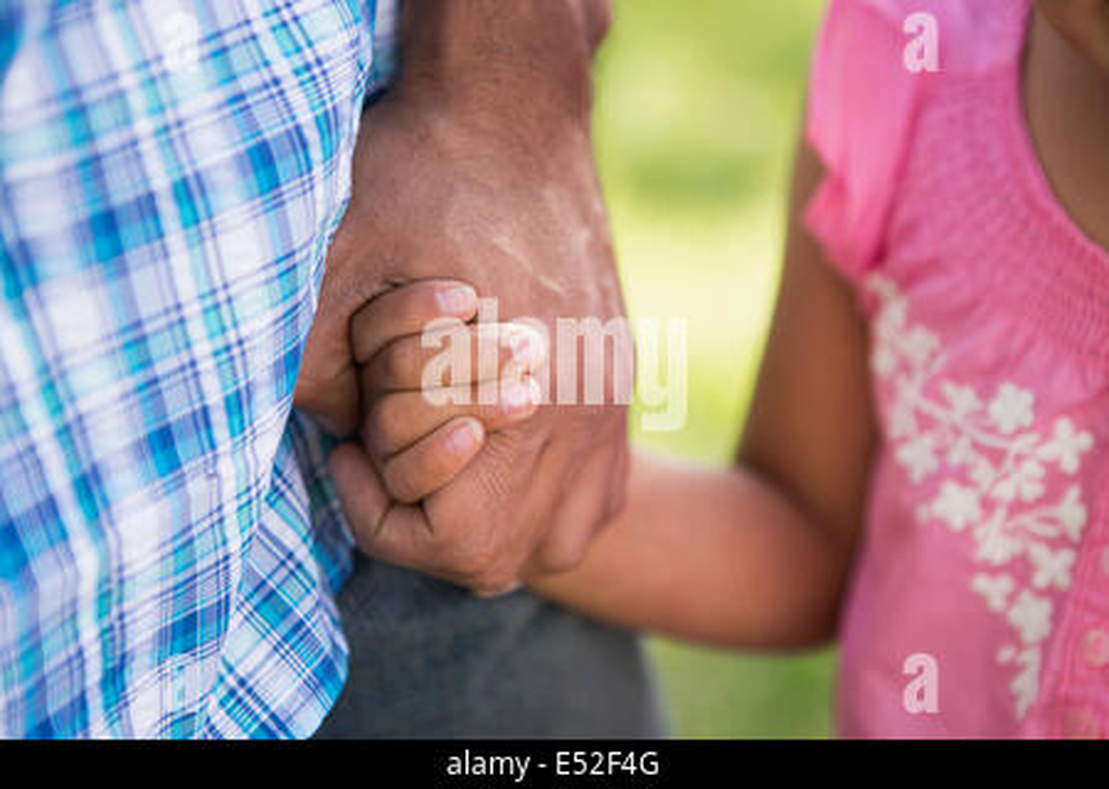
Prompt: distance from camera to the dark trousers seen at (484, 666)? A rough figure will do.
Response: The camera is 60 cm from the dark trousers seen at (484, 666).

